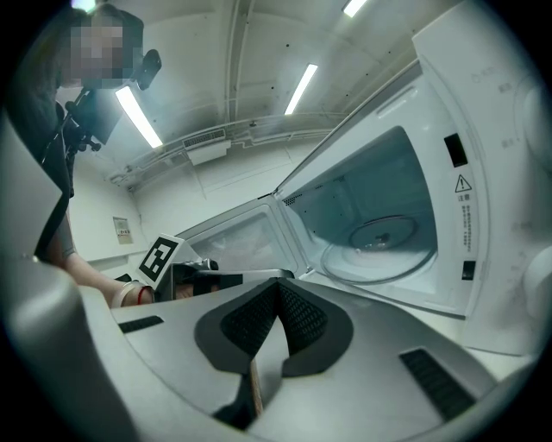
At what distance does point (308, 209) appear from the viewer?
373 millimetres

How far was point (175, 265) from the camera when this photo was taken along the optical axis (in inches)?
4.70

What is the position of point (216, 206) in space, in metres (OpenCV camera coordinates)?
(-1.477, -0.305, 3.024)

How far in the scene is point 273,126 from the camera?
2989 millimetres

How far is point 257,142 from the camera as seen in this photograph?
3216 millimetres

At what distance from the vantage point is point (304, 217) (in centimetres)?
36.7

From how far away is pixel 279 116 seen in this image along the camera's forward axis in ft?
9.065

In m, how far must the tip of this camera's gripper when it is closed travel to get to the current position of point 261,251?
0.223

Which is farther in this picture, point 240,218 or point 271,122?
point 271,122

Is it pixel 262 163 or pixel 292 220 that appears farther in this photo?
pixel 262 163

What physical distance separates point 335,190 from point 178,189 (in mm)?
3647

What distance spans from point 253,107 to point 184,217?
121.59 inches

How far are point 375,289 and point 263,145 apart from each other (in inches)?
161.18

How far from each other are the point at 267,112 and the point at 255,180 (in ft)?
5.873

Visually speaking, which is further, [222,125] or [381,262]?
[222,125]

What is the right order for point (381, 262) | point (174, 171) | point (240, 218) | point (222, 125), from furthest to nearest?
point (174, 171), point (222, 125), point (240, 218), point (381, 262)

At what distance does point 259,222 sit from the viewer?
0.327 metres

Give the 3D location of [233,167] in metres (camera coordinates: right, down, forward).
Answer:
(-1.165, -1.390, 3.238)

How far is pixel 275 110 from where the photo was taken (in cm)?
271.1

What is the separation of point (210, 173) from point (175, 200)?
1.112 meters

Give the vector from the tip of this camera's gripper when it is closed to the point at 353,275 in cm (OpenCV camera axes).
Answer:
(14.2, 4.7, 9.4)

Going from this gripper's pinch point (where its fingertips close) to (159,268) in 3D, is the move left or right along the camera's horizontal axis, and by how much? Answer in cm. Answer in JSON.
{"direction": "left", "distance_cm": 13.9}

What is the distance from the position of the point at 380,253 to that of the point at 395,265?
55mm

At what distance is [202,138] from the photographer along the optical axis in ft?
7.848

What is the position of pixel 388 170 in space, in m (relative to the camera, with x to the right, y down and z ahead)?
(0.297, -0.130, 0.272)

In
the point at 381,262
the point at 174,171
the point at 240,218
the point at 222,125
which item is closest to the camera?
the point at 381,262

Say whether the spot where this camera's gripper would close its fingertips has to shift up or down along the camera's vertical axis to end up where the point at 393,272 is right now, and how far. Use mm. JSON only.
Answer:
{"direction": "down", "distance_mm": 27}
